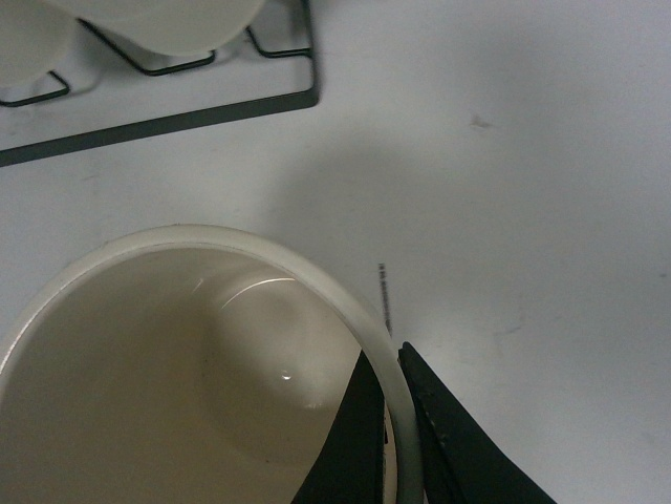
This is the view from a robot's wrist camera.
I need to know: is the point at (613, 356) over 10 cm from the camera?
yes
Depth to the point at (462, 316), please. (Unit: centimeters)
18.8 cm or so.
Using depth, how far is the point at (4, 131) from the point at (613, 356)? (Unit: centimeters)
That's roughly 34.4 cm.
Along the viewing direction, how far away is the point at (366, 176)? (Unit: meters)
I'd say 0.207 m.
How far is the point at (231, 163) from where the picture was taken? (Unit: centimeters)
22.1 cm, roughly.
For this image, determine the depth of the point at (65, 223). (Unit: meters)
0.234 m, roughly.
